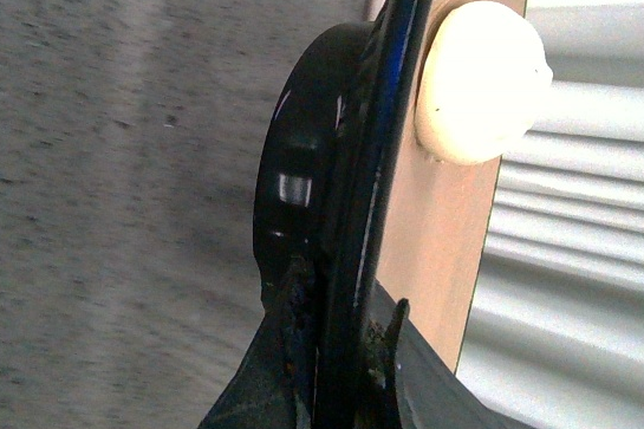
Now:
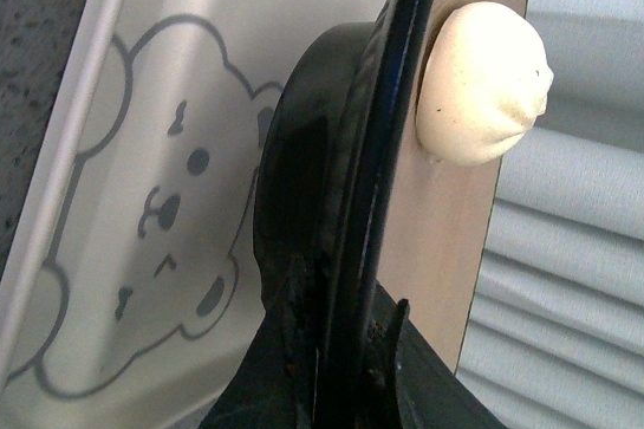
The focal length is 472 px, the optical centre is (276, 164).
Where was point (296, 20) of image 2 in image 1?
hidden
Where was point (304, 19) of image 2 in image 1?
hidden
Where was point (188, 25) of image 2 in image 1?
hidden
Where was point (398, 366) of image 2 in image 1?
on the gripper
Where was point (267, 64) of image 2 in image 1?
hidden
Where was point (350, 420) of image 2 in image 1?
on the gripper
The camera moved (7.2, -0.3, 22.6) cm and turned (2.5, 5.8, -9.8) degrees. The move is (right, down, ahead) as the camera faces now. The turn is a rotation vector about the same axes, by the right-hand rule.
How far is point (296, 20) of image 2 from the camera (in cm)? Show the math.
In image 1: hidden, so can't triangulate
Depth ≈ 17.1 cm
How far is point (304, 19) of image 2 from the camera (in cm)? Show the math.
In image 1: hidden, so can't triangulate
Depth ≈ 17.6 cm
